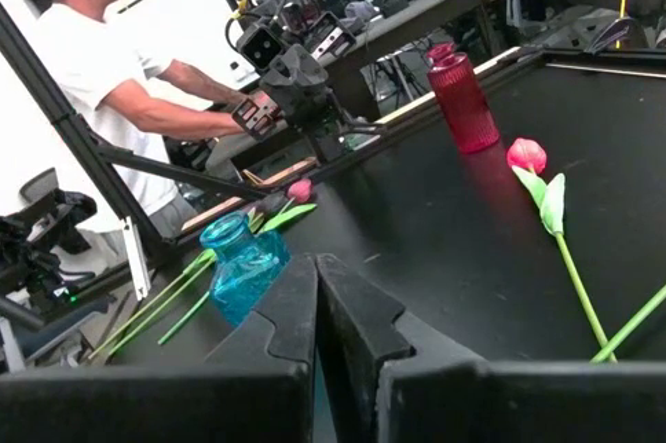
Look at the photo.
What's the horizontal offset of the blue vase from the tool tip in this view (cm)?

Left by 3.3 centimetres.

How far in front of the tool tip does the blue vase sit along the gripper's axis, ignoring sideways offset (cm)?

24.4 centimetres.

